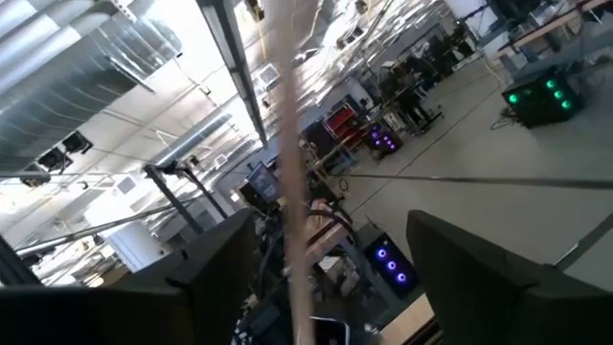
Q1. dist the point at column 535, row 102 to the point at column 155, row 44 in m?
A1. 3.52

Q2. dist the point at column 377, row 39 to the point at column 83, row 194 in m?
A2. 4.87

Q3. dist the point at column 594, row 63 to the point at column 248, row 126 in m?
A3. 4.24

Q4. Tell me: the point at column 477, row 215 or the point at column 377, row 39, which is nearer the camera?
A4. point at column 477, row 215

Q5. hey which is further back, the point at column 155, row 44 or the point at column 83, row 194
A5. point at column 83, row 194

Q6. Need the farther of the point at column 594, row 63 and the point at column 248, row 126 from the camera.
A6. point at column 248, row 126

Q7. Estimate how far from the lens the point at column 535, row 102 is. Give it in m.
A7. 3.06

